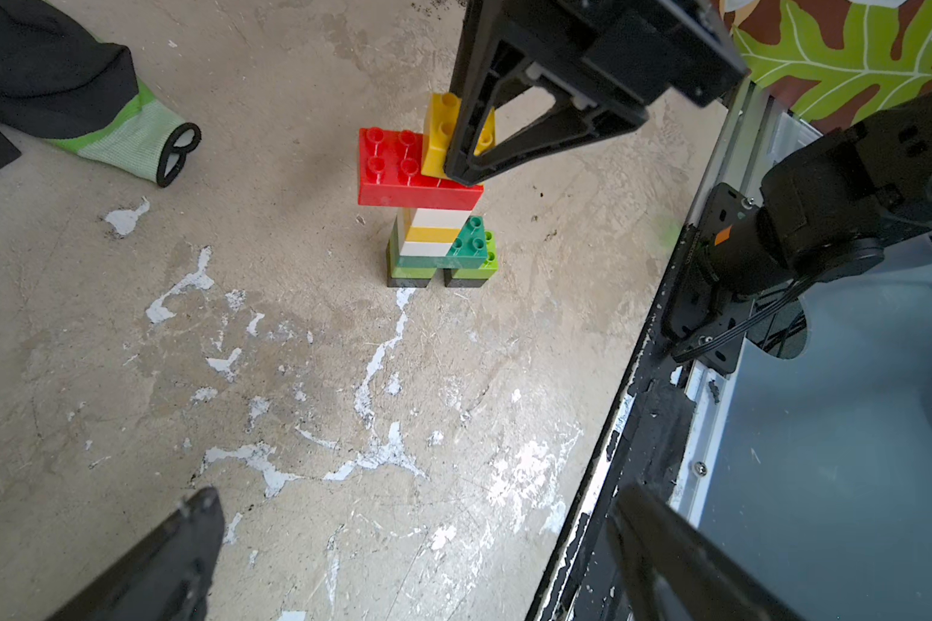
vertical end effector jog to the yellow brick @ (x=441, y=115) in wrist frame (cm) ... up by 7
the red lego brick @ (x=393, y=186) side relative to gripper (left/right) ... left
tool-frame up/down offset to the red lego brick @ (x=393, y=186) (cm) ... up by 4
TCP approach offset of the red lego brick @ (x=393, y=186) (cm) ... 14
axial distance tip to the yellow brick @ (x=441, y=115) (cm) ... 14
